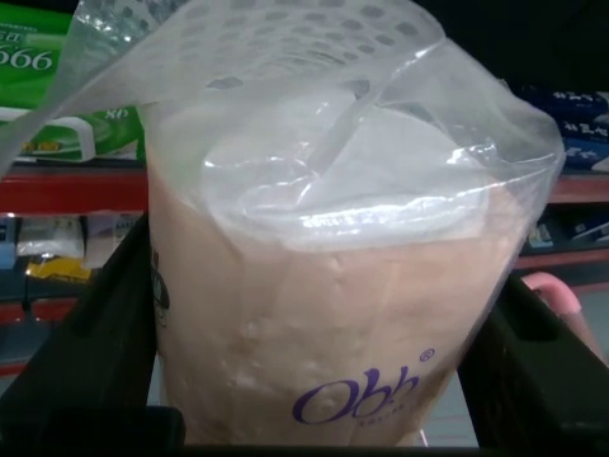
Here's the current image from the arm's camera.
- Do you think point (66,257) or point (76,179) is closer to the camera? Tell me briefly.
- Point (76,179) is closer.
- Less than 0.98 m from the camera: is that where point (596,305) is?
- no
- How far does the camera sit from point (64,260)? Tell me briefly.
- Roughly 0.663 m.
- How far back from the lens is point (586,172)? Tell me briefly.
- I'd say 0.634 m.
- Can you tell how far point (103,246) is from the camera? Tell me briefly.
- 0.670 m or so.
